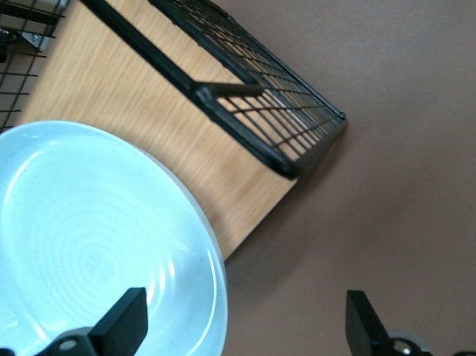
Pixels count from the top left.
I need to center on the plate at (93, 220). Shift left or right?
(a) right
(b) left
b
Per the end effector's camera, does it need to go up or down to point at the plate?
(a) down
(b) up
b
